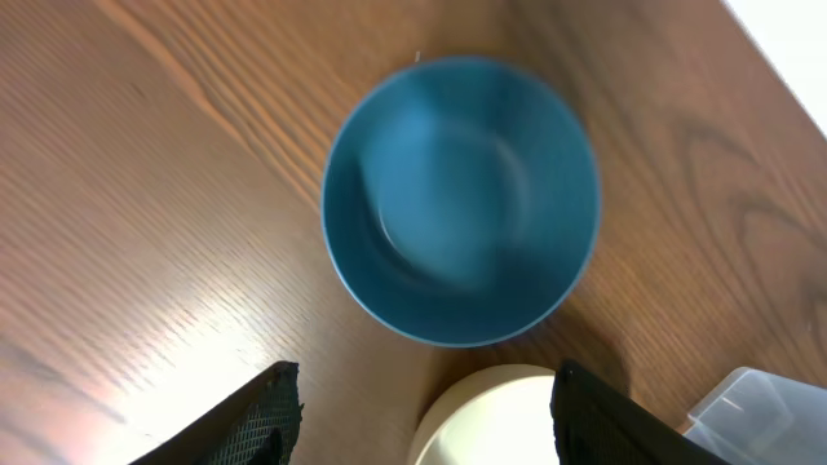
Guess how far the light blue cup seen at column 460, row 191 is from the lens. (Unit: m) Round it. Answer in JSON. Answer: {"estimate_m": 0.31}
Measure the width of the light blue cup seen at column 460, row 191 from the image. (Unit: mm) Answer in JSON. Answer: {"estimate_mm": 168}
